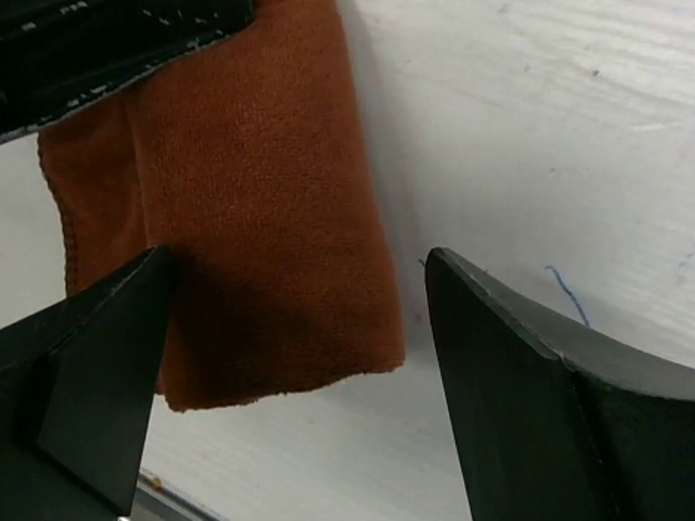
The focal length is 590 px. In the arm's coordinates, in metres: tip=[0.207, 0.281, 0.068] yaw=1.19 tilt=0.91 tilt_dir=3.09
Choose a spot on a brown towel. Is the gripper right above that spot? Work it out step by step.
Brown towel: pixel (226, 160)
Where the gripper would land: (315, 256)
Offset right in the image ≈ -0.024 m
Offset up in the image ≈ 0.026 m
Image right, in the arm's axes = (cos(yaw), sin(yaw)) = (cos(1.19), sin(1.19)) = (0.372, 0.928)
Image up, in the arm's axes = (-sin(yaw), cos(yaw)) = (-0.928, 0.372)
Move = offset right × image right + offset up × image up = -0.024 × (0.372, 0.928) + 0.026 × (-0.928, 0.372) = (-0.033, -0.013) m
New position = tip + move = (0.207, 0.281) + (-0.033, -0.013) = (0.174, 0.268) m
Distance to move = √((-0.033)² + (-0.013)²) = 0.035 m
Lined up (within 0.02 m)? 0.035 ≥ 0.02, so no
